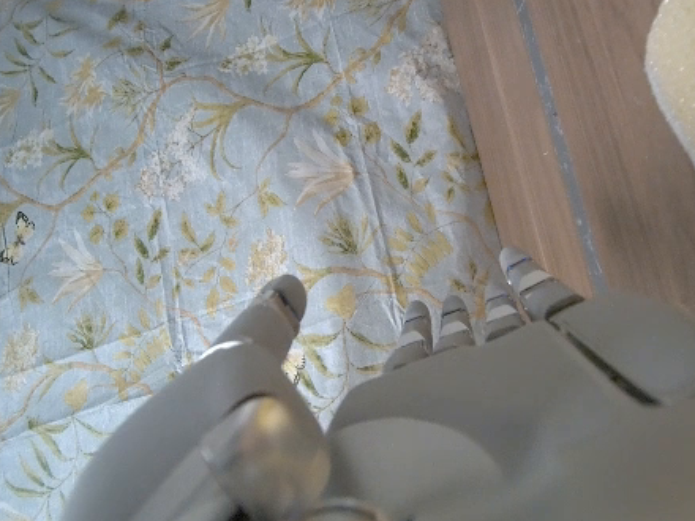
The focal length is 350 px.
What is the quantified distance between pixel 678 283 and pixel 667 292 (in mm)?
10

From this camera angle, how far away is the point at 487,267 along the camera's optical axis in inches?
17.68

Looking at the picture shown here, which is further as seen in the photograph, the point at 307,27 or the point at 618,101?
the point at 307,27

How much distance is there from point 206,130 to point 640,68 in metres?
0.59

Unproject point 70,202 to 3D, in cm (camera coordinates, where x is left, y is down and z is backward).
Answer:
(45.5, -8.8, -66.8)

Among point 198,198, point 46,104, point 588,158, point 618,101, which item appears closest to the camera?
point 618,101

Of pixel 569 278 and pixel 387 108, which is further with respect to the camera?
pixel 387 108

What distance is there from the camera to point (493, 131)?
0.39m

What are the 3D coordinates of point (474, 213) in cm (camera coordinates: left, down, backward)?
(-18.0, -6.0, -46.9)

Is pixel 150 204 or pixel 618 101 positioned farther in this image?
pixel 150 204

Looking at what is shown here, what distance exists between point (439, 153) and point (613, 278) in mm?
336

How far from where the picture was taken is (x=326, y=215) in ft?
1.66

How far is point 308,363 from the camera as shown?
0.47 meters

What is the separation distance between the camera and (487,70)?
362 mm

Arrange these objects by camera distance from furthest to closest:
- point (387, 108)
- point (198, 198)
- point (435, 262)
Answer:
point (198, 198)
point (387, 108)
point (435, 262)

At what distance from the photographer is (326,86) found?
0.56 m

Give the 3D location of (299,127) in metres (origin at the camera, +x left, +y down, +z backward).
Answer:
(0.068, -0.187, -0.554)

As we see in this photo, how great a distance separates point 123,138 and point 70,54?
0.21m

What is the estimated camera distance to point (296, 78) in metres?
0.58

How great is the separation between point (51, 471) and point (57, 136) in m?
0.50

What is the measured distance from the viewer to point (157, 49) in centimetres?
66.5

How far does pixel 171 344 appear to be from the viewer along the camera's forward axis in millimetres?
562

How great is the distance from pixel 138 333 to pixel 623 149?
633mm
